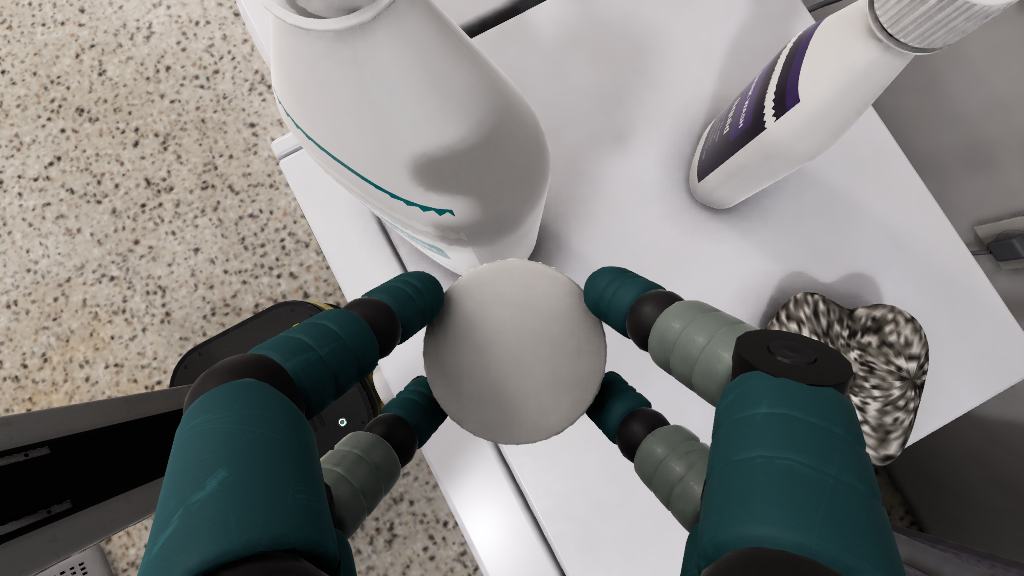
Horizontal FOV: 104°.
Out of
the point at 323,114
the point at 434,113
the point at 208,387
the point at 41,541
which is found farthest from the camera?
the point at 41,541

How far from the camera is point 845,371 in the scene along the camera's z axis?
2.61 inches

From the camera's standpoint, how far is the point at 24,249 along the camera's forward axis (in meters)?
1.284

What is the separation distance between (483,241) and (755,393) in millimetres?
186

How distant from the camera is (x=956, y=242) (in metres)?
0.425

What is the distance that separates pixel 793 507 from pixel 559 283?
0.082 m

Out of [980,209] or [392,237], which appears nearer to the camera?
[392,237]

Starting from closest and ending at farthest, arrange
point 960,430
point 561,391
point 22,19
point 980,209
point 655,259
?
point 561,391
point 655,259
point 980,209
point 960,430
point 22,19

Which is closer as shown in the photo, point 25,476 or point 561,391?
point 561,391

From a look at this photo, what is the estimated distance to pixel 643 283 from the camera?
0.338 ft

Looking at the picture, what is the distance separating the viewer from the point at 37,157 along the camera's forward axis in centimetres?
131.5

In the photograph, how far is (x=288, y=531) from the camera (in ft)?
0.146

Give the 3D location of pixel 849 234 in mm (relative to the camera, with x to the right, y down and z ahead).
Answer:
(354, -56, 426)

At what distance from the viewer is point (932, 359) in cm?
41.3

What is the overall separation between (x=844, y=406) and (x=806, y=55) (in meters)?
0.315

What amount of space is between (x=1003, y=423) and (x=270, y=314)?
159.6cm

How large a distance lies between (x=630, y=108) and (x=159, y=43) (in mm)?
1702

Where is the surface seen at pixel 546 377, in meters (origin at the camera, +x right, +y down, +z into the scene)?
(0.010, 0.026, 0.117)

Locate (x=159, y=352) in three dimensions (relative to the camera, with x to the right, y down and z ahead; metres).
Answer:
(-1.082, 0.198, 1.247)

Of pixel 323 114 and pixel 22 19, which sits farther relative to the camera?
pixel 22 19

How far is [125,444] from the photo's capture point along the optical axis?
2.239 ft

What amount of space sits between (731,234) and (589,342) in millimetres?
380

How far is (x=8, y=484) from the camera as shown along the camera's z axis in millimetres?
522
